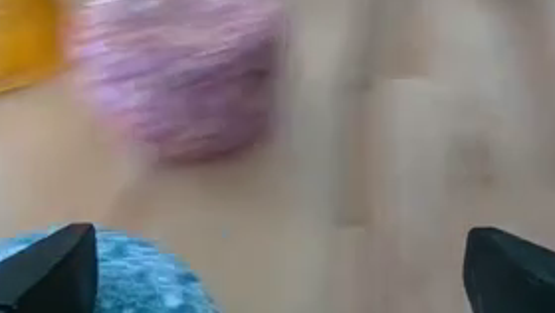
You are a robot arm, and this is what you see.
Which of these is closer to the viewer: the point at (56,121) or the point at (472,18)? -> the point at (56,121)
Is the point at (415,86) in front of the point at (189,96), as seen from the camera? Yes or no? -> no
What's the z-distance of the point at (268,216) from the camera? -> 174 mm
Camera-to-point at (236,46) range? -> 170 mm
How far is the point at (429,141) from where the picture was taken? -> 416 mm
